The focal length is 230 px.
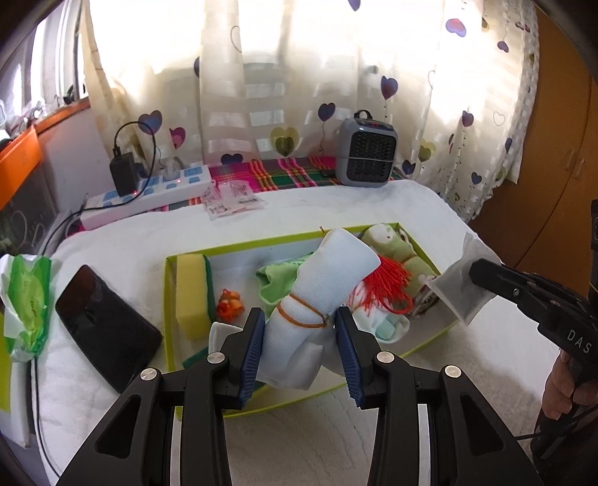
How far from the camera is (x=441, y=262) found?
29.4cm

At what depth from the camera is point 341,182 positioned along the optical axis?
41.7 centimetres

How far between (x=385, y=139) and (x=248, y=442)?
0.463m

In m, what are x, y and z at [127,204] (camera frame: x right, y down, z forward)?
(-0.276, -0.081, 0.292)

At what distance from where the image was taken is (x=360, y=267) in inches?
4.41

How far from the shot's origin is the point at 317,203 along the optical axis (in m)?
0.357

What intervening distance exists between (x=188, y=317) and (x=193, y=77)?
391 millimetres

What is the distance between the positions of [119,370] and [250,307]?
143mm

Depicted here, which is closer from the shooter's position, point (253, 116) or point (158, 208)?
point (158, 208)

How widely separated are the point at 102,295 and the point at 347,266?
24.3 centimetres

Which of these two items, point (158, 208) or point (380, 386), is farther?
point (158, 208)

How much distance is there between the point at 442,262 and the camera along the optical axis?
0.964ft

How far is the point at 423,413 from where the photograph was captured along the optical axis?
0.498 feet

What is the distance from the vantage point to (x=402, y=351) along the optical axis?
19.2 centimetres

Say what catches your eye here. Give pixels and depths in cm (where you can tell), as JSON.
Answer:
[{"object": "rolled white cloth", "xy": [325, 276], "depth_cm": 11.0}, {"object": "green box", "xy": [168, 284], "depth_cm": 18.6}, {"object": "clear packet", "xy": [458, 289]}]

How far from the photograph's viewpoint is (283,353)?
0.344 ft

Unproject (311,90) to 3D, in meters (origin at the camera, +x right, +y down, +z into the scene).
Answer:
(0.027, -0.321, 0.369)

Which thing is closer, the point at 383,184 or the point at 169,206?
the point at 169,206
